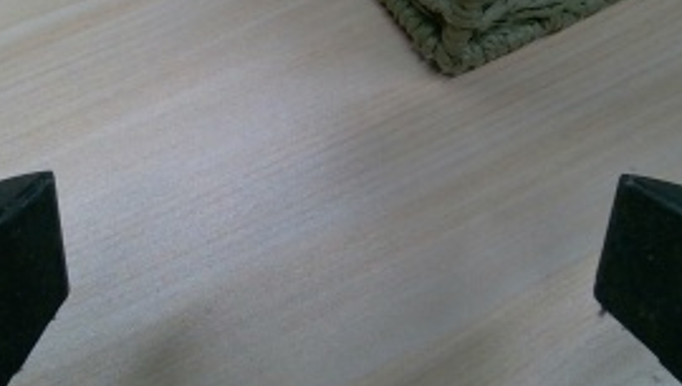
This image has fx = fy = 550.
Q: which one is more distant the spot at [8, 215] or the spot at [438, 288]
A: the spot at [438, 288]
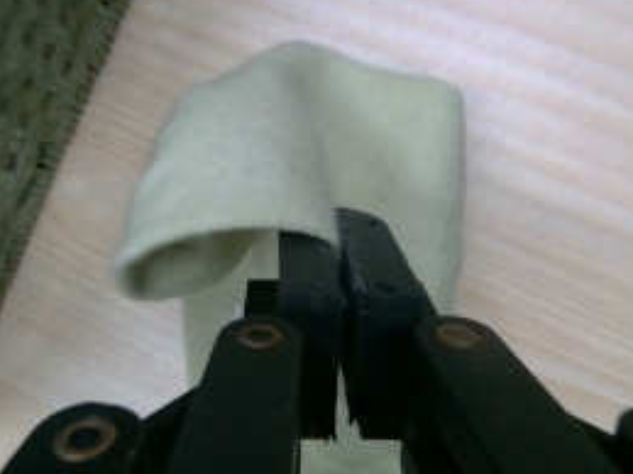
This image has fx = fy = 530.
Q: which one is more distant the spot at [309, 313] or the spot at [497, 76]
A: the spot at [497, 76]
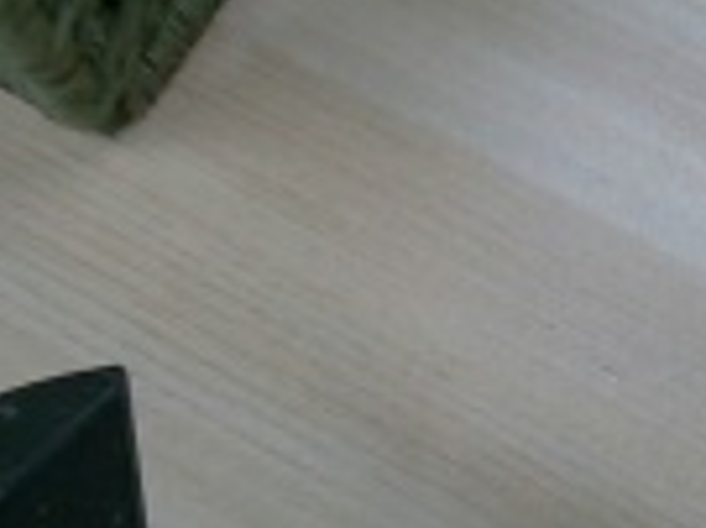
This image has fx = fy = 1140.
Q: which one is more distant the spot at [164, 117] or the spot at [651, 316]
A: the spot at [164, 117]
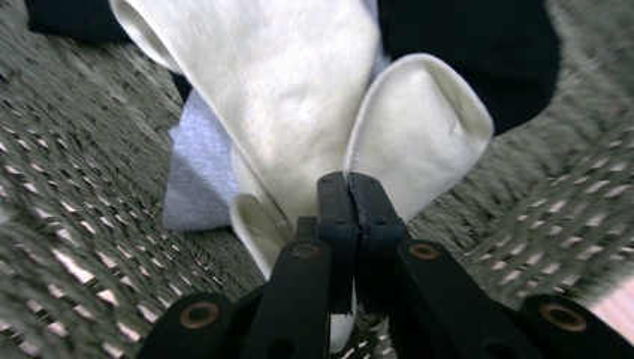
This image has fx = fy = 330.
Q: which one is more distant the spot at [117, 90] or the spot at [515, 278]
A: the spot at [117, 90]
